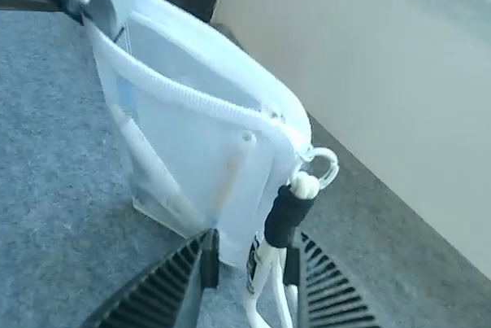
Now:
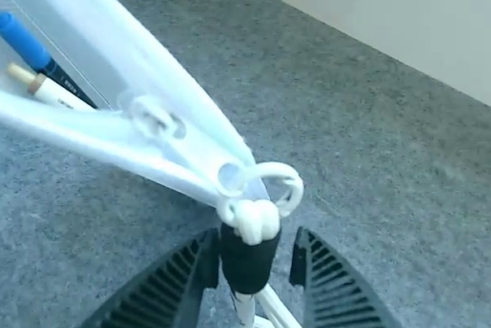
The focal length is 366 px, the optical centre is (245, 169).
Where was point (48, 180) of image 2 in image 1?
[83, 199]
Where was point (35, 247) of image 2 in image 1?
[60, 252]
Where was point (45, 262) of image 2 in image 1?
[65, 267]
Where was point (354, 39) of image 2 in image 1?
[351, 156]
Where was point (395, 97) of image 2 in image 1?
[375, 213]
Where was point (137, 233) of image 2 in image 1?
[146, 265]
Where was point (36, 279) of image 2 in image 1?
[55, 280]
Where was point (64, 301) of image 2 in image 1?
[74, 305]
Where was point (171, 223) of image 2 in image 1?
hidden
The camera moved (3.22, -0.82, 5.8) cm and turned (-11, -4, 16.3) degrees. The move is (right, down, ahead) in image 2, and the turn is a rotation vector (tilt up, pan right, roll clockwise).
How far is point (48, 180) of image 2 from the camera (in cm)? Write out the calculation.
Match in image 1: (83, 199)
Lens distortion: small
Without the rotation = (83, 199) rotated by (11, 4, -16.3) degrees = (118, 169)
Disparity in x = 118 - 48 = 70 px
Pixels from centre = 118 - 245 = -127 px
Depth = (focal length * move right - pixels from centre * move ahead) / disparity = (366 * 3.22 - (-127) * 5.8) / 70 = (1178.52 - (-736.6)) / 70 = 1915.12 / 70 = 27.4 cm
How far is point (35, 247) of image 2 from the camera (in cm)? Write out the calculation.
Match in image 1: (60, 252)
Lens distortion: small
Without the rotation = (60, 252) rotated by (11, 4, -16.3) degrees = (115, 221)
Disparity in x = 115 - 35 = 80 px
Pixels from centre = 115 - 245 = -130 px
Depth = (focal length * move right - pixels from centre * move ahead) / disparity = (366 * 3.22 - (-130) * 5.8) / 80 = (1178.52 - (-754)) / 80 = 1932.52 / 80 = 24.2 cm
